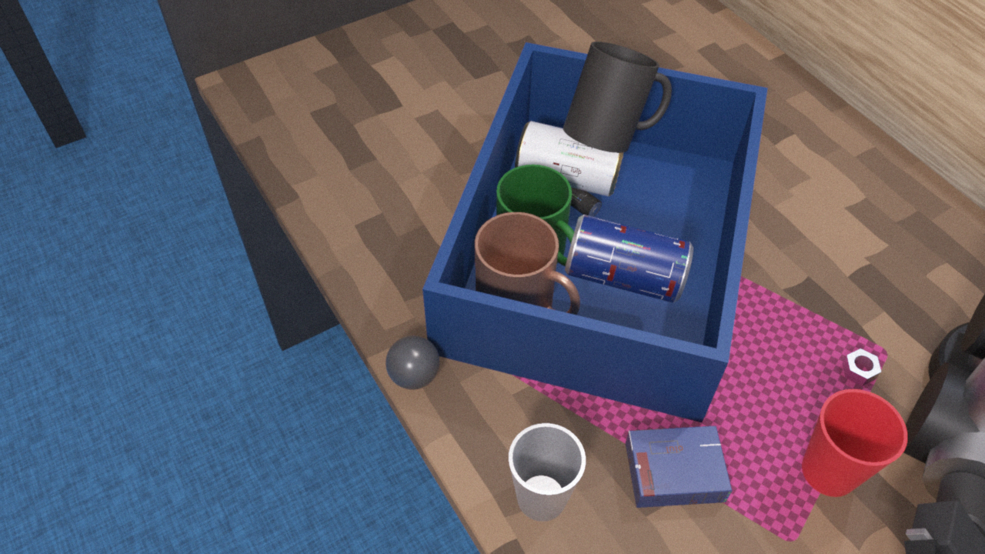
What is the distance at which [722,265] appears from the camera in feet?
3.074

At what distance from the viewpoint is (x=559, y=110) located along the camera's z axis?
1.135m

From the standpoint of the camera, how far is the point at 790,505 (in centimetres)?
84.3

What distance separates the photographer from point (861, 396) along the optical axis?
0.811 m

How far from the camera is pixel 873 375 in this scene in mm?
913

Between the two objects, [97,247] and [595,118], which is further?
[97,247]

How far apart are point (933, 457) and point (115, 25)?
236.3 cm

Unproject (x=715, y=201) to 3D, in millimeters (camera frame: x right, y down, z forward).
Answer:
(279, -95, 1079)

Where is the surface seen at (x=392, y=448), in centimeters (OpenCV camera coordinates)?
(-19.1, 33.0, 165.4)

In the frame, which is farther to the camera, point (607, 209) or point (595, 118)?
point (607, 209)

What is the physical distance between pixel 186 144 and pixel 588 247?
1563 millimetres

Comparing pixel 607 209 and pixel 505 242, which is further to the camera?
pixel 607 209

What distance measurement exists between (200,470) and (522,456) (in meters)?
1.016

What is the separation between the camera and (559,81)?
3.600ft

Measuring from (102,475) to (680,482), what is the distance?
1220 millimetres

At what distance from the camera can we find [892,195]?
1091 mm

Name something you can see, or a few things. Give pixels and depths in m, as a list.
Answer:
- box (677, 466): 0.835 m
- can (629, 258): 0.872 m

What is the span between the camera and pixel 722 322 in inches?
32.57
